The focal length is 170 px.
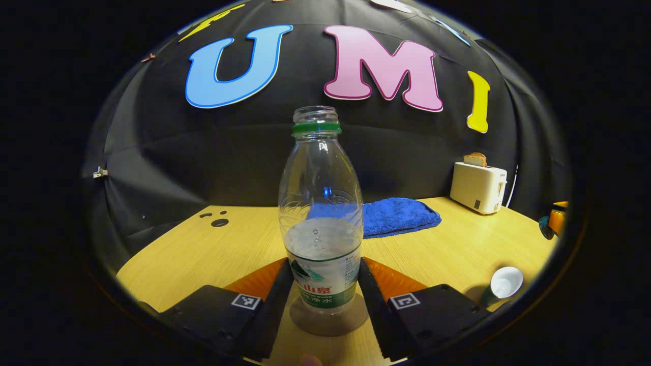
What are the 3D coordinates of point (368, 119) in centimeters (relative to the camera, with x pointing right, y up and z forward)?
(9.3, 18.1, 35.3)

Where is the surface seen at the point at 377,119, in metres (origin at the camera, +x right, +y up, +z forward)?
(0.116, 0.184, 0.355)

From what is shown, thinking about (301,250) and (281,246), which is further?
(281,246)

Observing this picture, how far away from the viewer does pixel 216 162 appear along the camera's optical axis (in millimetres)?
364

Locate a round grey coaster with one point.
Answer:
(328, 319)

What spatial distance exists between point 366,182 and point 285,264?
36.3cm

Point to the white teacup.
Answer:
(503, 281)

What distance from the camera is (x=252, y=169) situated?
1.279 feet

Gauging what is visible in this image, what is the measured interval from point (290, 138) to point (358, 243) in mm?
326

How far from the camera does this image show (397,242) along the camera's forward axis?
0.29 m

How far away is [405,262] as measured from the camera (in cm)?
22.8

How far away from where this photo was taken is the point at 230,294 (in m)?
0.06

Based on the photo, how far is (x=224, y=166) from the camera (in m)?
0.38

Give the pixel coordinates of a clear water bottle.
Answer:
(321,203)

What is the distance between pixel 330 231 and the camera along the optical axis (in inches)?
3.63

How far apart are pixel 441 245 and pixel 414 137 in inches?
12.57

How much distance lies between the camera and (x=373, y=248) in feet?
0.93

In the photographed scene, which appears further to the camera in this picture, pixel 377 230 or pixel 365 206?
pixel 365 206

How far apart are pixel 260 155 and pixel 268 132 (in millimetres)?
69

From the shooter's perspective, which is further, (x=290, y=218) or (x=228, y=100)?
(x=228, y=100)
